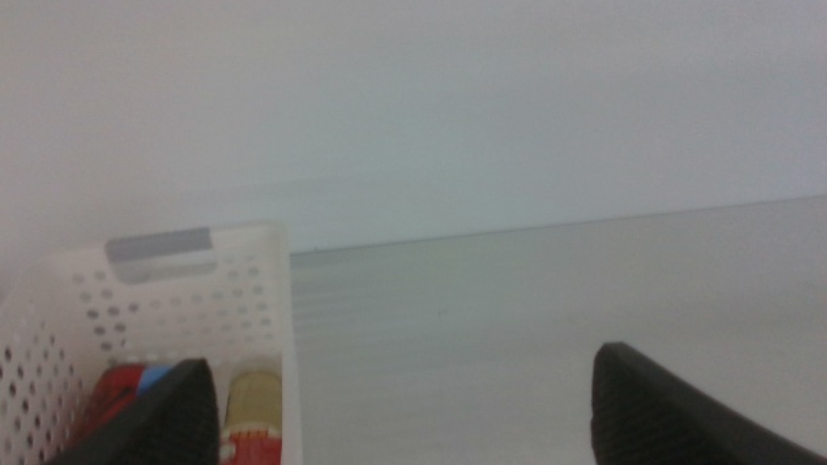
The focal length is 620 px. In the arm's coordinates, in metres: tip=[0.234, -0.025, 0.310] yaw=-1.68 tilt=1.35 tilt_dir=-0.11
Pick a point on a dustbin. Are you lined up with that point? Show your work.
Dustbin: at (188, 284)
Going straight down, the gripper lands: below the picture
Gap right in the picture: about -0.158 m
Gap up in the picture: about 0.279 m
Picture right, in the arm's axes = (cos(yaw), sin(yaw)) = (cos(-1.68), sin(-1.68)) = (-0.109, -0.994)
Picture up, in the arm's axes = (-sin(yaw), cos(yaw)) = (0.994, -0.109)
Move = gap right * picture right + gap up * picture up = -0.158 * (-0.109, -0.994) + 0.279 * (0.994, -0.109) = (0.295, 0.127) m
Target = tip + move = (0.234, -0.025) + (0.295, 0.127) = (0.529, 0.102) m
Distance to move = sqrt(0.295^2 + 0.127^2) = 0.321 m
Lined up (within 0.02 m)? 0.321 >= 0.02, so no
